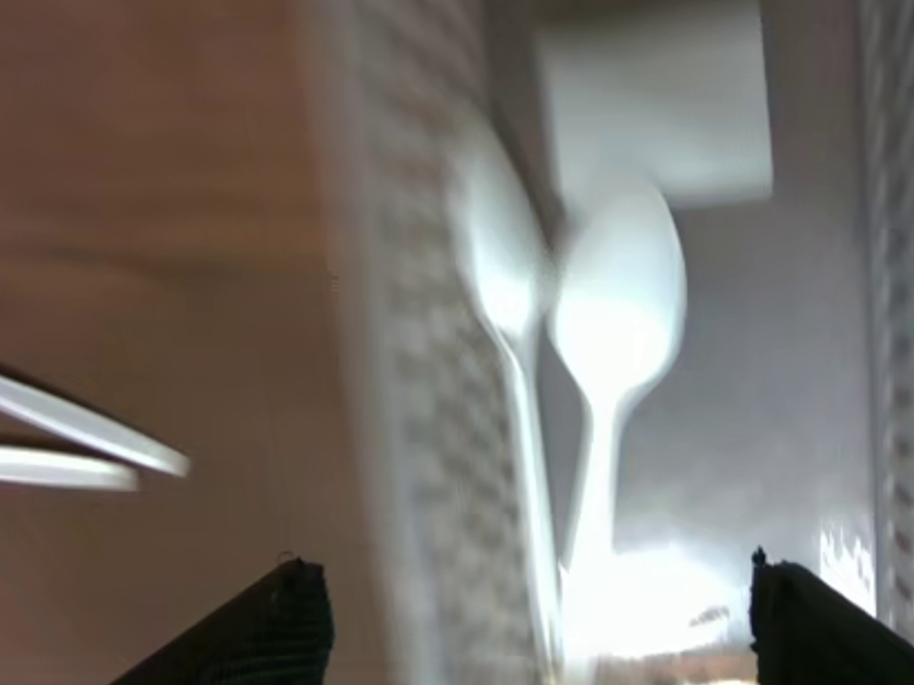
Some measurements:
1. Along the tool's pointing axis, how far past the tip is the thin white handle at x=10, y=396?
14.5 centimeters
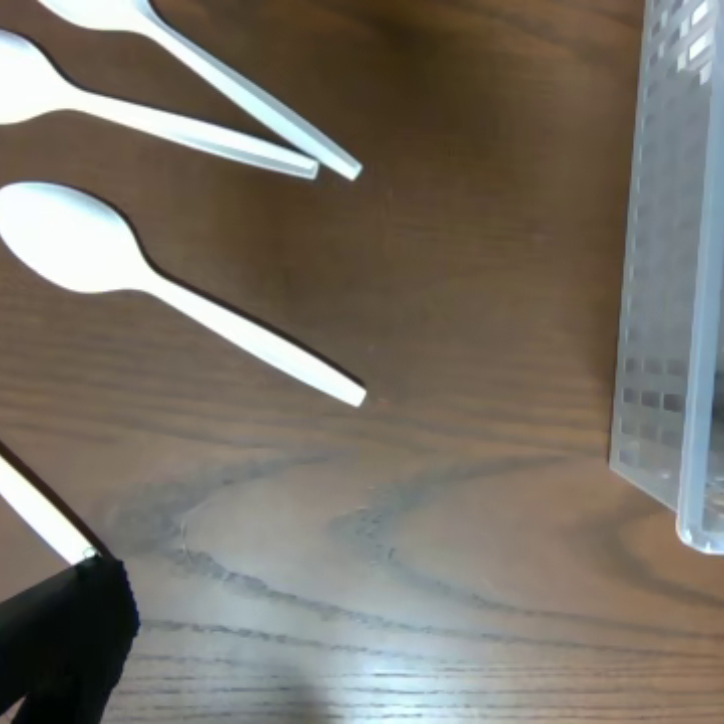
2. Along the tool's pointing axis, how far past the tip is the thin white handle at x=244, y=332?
18.2 centimeters
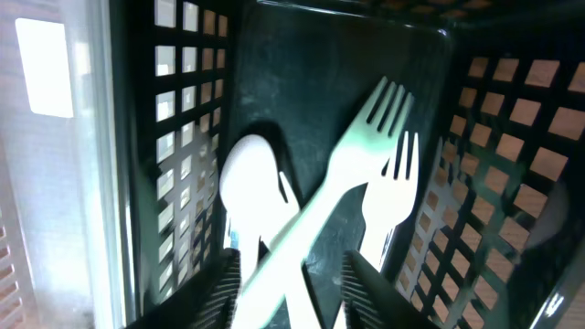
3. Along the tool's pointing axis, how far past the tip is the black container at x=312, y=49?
7.5 centimeters
